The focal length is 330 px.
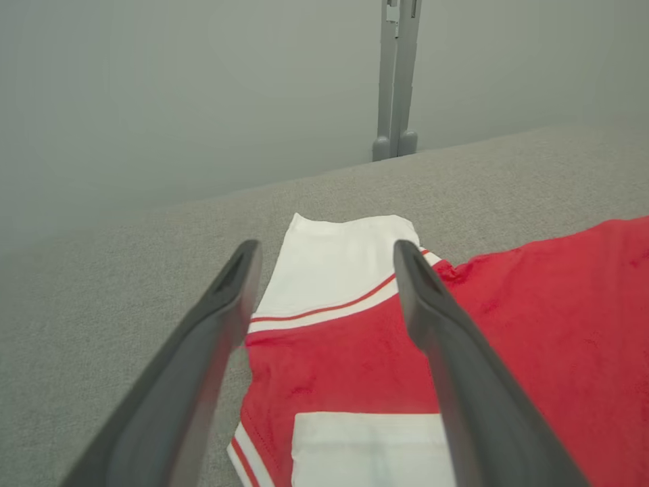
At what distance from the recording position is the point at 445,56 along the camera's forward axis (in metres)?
0.653

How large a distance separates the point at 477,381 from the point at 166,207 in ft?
1.351

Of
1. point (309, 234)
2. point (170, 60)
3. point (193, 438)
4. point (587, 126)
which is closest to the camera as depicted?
point (193, 438)

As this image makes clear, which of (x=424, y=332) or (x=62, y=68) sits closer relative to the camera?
(x=424, y=332)

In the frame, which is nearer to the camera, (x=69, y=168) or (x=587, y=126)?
(x=587, y=126)

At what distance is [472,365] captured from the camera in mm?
67

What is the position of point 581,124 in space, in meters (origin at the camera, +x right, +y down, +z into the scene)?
(0.384, -0.179, 0.483)

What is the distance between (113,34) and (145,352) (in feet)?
1.670

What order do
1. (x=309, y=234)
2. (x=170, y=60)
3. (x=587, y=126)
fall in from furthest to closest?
(x=170, y=60), (x=587, y=126), (x=309, y=234)

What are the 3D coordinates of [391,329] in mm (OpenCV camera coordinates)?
(47, 60, 236)

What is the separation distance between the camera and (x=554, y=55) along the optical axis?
2.323 ft

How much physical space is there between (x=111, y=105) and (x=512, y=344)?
26.13 inches

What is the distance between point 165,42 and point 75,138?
242mm

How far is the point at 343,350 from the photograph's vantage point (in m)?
0.227

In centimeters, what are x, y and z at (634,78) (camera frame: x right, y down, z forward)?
(78.7, -41.9, 79.9)

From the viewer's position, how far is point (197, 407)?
6.3 centimetres

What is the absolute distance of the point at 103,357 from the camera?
24.5 centimetres

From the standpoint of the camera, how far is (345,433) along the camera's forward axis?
0.189 m

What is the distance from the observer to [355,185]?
1.279ft

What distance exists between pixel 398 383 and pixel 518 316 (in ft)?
0.340

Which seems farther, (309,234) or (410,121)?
(410,121)

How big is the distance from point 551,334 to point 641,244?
0.431 feet

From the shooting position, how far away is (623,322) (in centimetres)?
22.7
